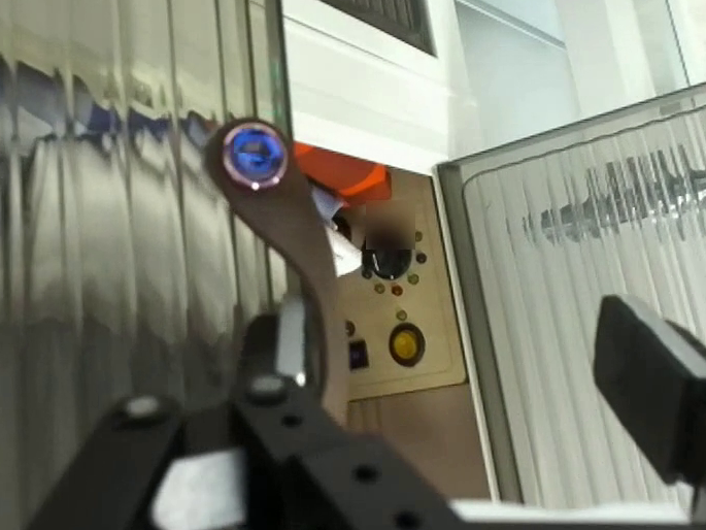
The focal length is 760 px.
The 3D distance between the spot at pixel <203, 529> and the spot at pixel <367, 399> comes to 0.308 meters.
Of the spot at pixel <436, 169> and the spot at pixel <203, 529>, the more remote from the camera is the spot at pixel <436, 169>.
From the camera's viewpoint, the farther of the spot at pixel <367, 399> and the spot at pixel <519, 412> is the spot at pixel <367, 399>.
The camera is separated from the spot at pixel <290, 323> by 0.148 meters.
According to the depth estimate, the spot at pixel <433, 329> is 0.392 meters from the camera.
